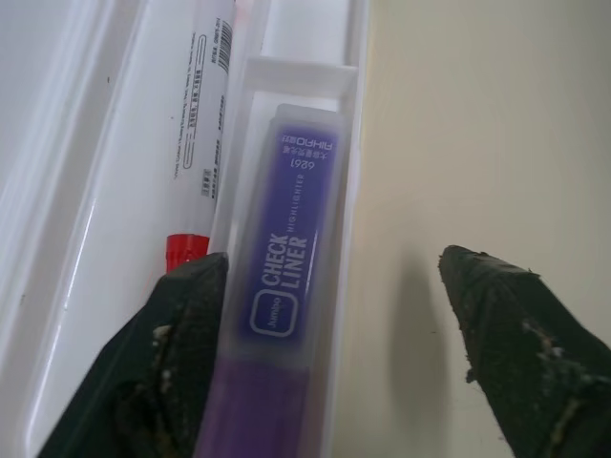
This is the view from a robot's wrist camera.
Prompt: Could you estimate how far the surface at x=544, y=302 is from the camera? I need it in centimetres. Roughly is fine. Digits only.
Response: 7

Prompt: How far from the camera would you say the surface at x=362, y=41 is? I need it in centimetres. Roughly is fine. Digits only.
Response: 15

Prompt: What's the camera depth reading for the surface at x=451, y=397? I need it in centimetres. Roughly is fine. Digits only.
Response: 12

